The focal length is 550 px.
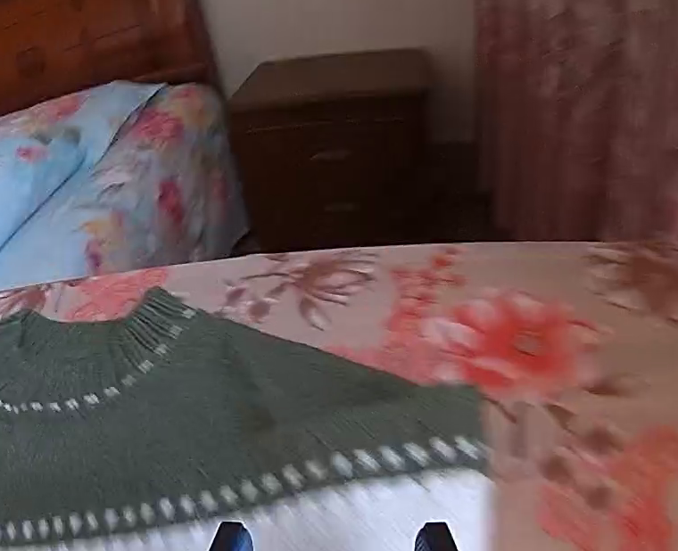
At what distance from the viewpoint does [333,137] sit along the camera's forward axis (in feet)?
4.126

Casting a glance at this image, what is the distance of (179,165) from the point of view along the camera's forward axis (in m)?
1.159

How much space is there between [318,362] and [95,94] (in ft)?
4.190

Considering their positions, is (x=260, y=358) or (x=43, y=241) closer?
(x=260, y=358)

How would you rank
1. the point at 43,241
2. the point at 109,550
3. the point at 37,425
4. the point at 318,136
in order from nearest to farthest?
the point at 109,550 < the point at 37,425 < the point at 43,241 < the point at 318,136

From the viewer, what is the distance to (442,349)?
256mm

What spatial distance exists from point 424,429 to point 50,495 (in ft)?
0.517

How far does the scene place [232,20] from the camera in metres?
1.433

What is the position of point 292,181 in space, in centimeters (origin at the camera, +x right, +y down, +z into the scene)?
(-11.3, -23.3, 133.6)

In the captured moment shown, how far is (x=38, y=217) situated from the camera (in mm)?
919

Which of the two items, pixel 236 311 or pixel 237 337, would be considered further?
pixel 236 311

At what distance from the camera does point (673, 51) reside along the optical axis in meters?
0.262

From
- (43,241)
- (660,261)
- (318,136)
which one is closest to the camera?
(660,261)

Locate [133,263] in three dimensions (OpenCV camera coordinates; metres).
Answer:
(-0.371, -0.032, 0.951)

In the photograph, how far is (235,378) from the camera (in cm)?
23.9

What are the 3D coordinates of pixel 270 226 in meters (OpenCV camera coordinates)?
(-0.176, -0.129, 1.426)

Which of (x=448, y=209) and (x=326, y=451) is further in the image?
(x=448, y=209)

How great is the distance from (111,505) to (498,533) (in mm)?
150

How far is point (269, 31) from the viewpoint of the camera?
1446 millimetres

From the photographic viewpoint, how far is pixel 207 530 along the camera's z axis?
17.5cm

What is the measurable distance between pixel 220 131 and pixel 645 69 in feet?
4.011

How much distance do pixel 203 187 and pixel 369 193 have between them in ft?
1.298

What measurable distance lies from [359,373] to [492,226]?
115.1 centimetres
